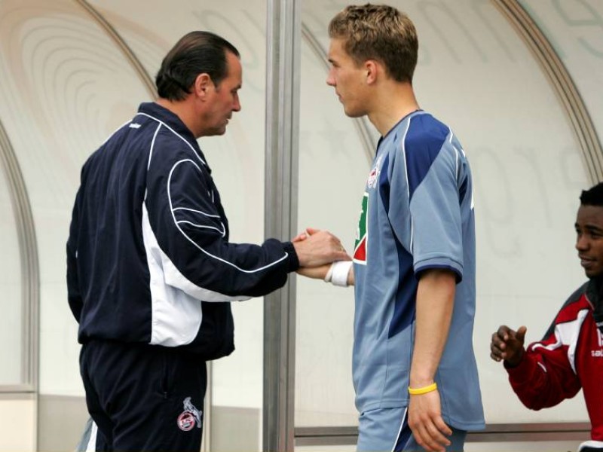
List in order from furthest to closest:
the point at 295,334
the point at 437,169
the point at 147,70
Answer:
the point at 147,70, the point at 295,334, the point at 437,169

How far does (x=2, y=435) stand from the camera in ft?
51.2

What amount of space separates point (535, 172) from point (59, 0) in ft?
11.3

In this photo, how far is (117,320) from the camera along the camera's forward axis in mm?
7715

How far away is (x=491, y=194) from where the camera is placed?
1178cm

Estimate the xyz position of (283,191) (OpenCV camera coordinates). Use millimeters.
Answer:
(-72, -133, 9820)

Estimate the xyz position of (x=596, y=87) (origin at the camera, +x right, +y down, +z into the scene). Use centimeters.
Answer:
(139, -66, 1191)

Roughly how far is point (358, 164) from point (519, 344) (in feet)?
6.65

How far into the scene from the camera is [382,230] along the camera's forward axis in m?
6.75

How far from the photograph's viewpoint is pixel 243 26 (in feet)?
36.9

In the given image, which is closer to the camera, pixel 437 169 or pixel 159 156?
pixel 437 169

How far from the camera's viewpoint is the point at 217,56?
27.7 ft

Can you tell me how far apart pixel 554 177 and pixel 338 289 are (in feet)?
4.99

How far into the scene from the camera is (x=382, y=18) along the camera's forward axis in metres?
7.01

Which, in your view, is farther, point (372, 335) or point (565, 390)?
point (565, 390)

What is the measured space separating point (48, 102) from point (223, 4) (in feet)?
12.5

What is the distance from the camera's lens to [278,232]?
32.1 feet

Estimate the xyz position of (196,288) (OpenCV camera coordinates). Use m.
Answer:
(-0.32, 0.19, 7.64)

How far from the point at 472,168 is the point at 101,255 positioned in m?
4.13

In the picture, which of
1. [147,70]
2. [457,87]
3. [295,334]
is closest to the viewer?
[295,334]

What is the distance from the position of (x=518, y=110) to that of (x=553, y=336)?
6.58 feet

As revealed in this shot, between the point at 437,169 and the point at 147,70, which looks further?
the point at 147,70

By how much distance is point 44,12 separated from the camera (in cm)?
1432
